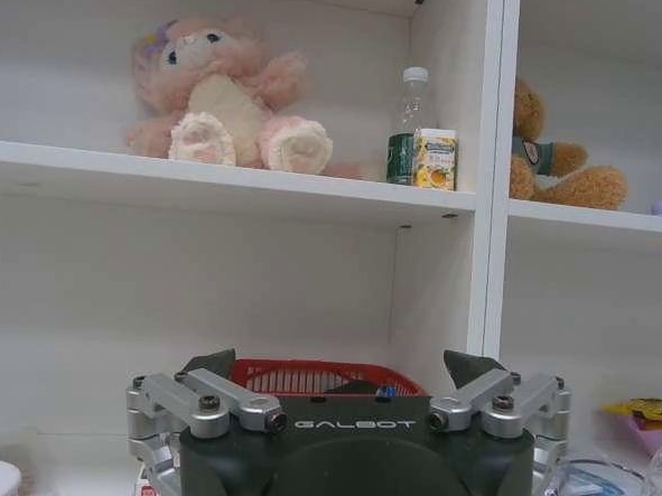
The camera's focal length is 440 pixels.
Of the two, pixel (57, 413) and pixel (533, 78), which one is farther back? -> Pixel (533, 78)
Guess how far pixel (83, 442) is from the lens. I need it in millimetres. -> 569 mm
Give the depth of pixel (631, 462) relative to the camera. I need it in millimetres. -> 667 mm
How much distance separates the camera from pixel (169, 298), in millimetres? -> 624 mm
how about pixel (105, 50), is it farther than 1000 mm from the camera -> No
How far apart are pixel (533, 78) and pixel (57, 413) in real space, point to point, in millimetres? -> 906 mm
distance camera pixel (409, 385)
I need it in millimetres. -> 572 mm
